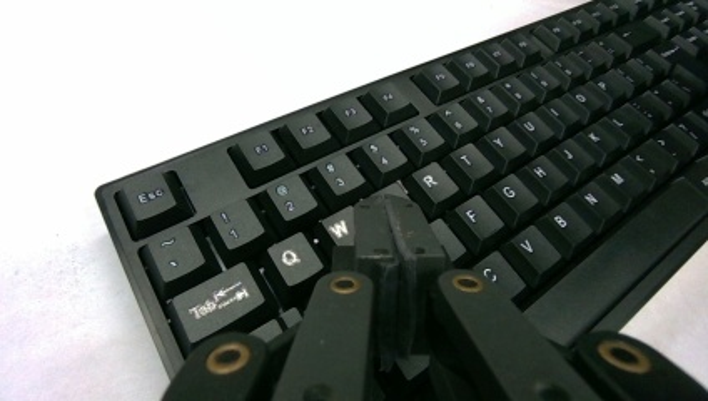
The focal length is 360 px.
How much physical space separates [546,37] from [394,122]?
11.0cm

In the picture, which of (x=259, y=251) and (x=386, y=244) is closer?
(x=386, y=244)

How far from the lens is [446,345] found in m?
0.067

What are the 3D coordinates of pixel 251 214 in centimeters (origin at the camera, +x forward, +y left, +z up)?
(11.4, 3.2, -0.4)

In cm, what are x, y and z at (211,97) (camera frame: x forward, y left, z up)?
(16.6, 6.6, 4.7)

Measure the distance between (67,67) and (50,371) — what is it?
5.22 inches

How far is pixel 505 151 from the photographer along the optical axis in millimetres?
142

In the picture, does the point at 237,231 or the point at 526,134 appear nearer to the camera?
the point at 237,231

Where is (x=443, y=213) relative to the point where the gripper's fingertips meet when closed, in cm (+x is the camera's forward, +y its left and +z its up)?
(1.6, -2.2, 0.3)

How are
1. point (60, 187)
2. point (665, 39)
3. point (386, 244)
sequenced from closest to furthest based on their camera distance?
point (386, 244), point (60, 187), point (665, 39)

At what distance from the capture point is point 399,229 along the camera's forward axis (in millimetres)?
85

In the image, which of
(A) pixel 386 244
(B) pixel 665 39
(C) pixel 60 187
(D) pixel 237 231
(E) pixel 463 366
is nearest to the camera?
(E) pixel 463 366

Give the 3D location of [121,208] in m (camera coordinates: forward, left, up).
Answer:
(0.113, 0.073, -0.002)

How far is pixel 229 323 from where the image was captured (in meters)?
0.097

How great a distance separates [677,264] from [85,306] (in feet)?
0.675

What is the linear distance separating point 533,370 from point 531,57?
0.172 metres

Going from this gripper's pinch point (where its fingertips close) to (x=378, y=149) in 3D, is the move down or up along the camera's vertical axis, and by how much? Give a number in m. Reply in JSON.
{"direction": "up", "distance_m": 0.026}

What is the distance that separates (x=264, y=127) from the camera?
13.4 centimetres

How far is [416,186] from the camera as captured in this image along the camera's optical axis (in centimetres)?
12.9

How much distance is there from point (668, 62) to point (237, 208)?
0.752ft

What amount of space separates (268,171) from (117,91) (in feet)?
0.307

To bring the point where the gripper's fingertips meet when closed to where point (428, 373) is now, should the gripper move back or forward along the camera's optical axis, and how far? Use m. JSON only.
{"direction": "back", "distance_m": 0.029}

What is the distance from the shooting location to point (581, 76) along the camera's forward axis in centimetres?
17.5

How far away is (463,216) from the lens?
0.407 ft

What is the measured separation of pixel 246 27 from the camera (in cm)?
19.6

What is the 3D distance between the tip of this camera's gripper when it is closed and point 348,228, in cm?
1.2
